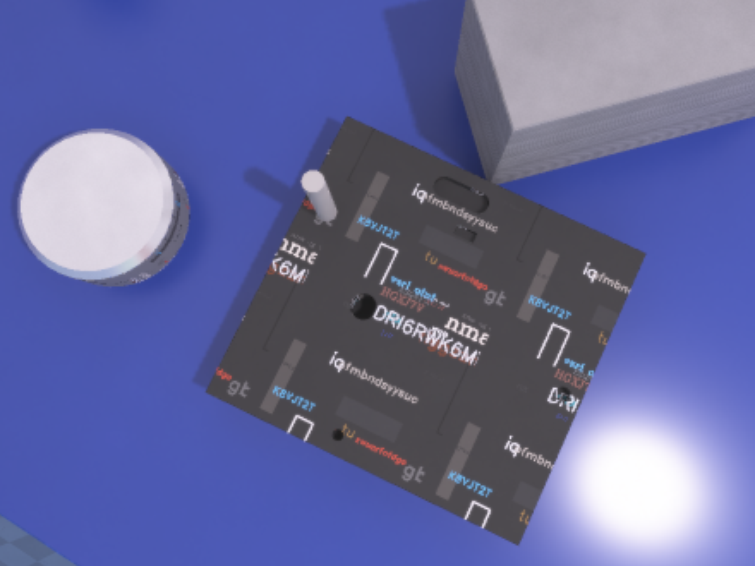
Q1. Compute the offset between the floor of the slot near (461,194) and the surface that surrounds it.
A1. 0.6 centimeters

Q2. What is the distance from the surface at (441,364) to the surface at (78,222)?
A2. 21.0 centimeters

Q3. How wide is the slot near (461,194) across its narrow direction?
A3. 1.2 centimeters

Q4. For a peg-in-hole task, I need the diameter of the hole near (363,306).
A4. 1.5 centimeters

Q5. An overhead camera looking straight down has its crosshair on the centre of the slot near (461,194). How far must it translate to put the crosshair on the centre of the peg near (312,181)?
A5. 7.5 centimeters

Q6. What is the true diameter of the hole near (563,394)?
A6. 0.8 centimeters

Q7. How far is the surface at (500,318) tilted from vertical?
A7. 90 deg

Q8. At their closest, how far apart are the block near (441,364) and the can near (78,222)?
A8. 5.8 centimeters

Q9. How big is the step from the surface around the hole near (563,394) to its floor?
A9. 0.7 centimeters

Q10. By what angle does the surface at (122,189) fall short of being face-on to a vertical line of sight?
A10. 0 deg

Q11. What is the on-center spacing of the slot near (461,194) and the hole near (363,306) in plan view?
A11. 8.3 centimeters

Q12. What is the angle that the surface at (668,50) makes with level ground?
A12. 0 deg

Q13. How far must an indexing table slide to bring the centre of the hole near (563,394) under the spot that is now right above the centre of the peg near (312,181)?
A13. 16.3 centimeters

